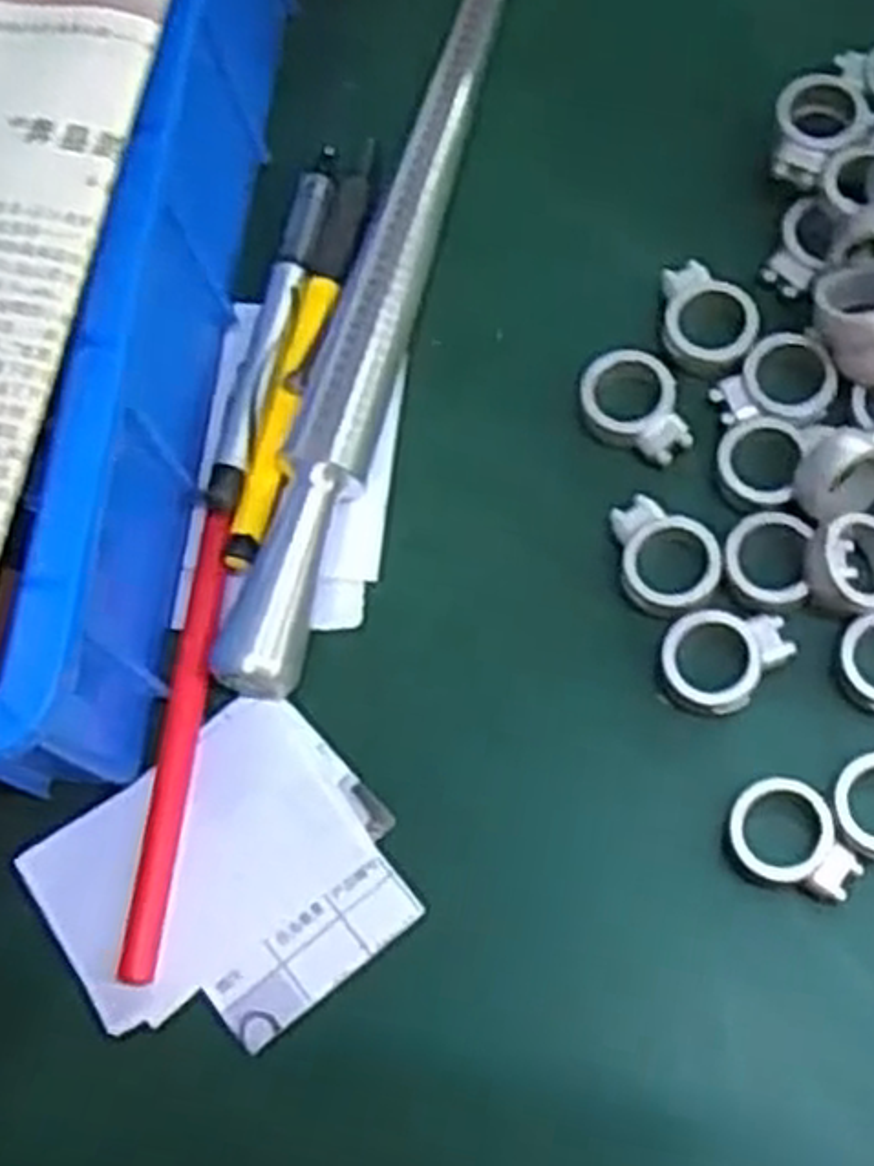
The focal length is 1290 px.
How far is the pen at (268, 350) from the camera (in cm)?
36.0
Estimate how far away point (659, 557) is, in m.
0.340
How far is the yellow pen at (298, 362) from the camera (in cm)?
35.8
